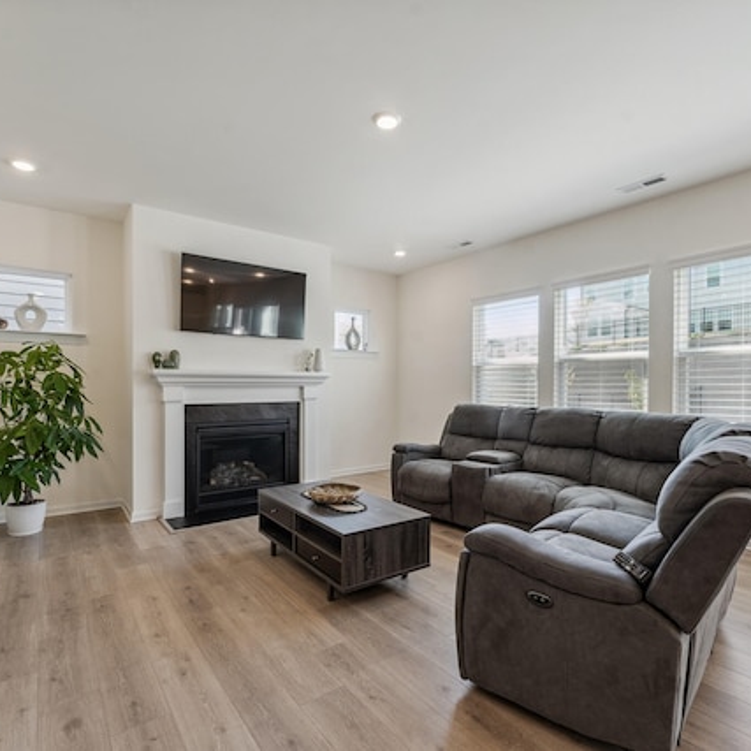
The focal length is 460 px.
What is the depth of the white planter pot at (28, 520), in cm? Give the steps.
Edges: (5, 517), (45, 517)
Actual span ≈ 31.2 cm
Span in pixels = 45 − 5 = 40 px
Distance = focal length × actual span / span in pixels = 460 × 31.2 / 40 = 358.8 cm
